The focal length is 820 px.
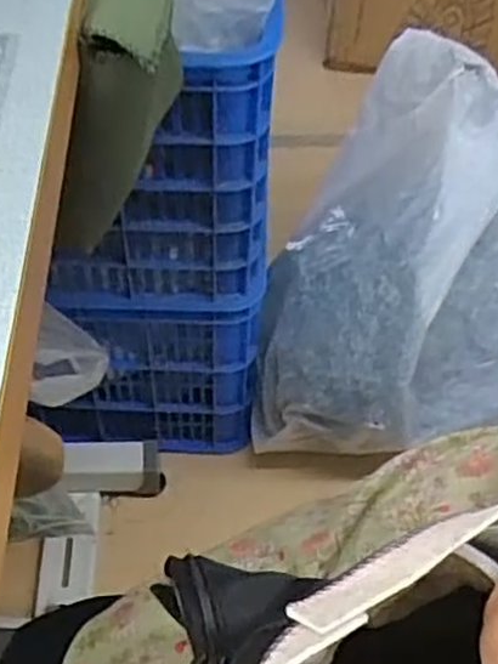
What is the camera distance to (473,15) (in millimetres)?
1762

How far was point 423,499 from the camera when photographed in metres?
0.433

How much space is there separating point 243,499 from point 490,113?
1.939ft

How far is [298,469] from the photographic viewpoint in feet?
3.808

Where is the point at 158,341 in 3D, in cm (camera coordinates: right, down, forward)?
(-11.3, 1.5, 102.1)

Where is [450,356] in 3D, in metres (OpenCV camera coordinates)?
(0.246, 0.035, 1.036)

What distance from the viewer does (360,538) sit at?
0.437m

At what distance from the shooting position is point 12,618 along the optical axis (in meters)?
0.913

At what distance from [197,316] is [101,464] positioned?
25.9 cm

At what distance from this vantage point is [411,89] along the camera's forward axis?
1128 mm

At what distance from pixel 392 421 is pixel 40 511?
460mm

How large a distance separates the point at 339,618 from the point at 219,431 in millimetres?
949

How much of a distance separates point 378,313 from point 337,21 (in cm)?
100.1

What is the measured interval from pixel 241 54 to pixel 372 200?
0.338 meters

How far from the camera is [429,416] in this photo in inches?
40.30

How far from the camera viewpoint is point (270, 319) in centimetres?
102.1

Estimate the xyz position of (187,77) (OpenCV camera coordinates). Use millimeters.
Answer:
(-54, -212, 739)

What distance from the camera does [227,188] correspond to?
33.21 inches
